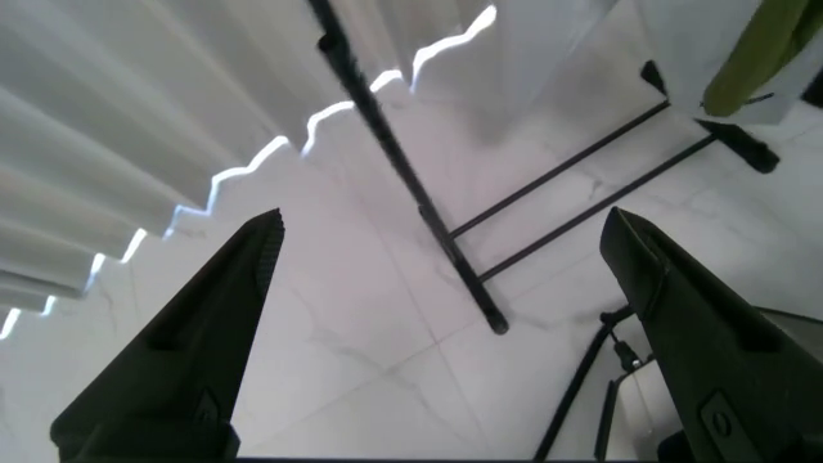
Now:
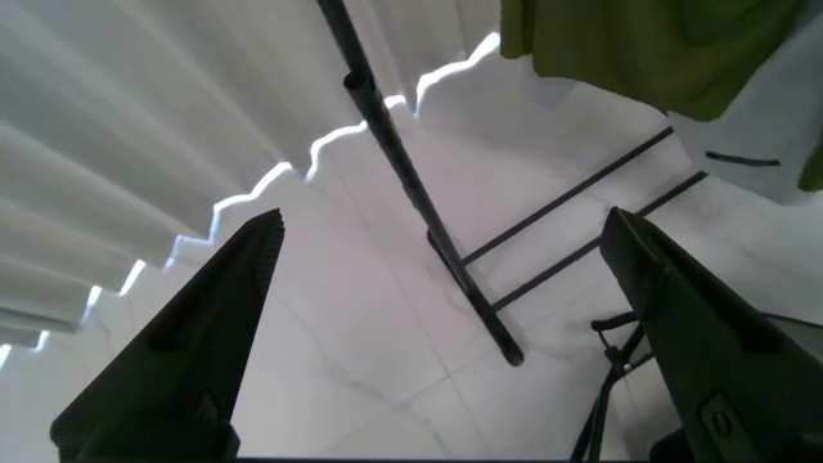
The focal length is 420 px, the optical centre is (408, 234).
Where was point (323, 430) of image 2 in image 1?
[315, 393]
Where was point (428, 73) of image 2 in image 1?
[425, 48]
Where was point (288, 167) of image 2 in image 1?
[285, 142]
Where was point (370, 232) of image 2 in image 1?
[364, 204]
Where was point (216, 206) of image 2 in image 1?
[214, 178]
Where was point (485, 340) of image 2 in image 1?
[472, 309]
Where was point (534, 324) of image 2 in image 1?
[519, 295]
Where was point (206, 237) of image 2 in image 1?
[204, 208]
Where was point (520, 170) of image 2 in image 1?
[512, 145]
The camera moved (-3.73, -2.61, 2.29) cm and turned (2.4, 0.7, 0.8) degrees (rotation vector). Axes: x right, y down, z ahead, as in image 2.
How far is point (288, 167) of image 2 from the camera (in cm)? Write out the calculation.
Match in image 1: (285, 142)
Lens distortion: small
Without the rotation = (285, 142) rotated by (-2.4, -0.7, -0.8) degrees = (279, 162)
Disparity in x = 279 - 288 = -9 px, too small to triangulate
Depth by eye ≈ 131.4 cm
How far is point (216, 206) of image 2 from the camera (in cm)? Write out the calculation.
Match in image 1: (214, 178)
Lens distortion: small
Without the rotation = (214, 178) rotated by (-2.4, -0.7, -0.8) degrees = (208, 198)
Disparity in x = 208 - 216 = -8 px, too small to triangulate
Depth by eye ≈ 138.7 cm
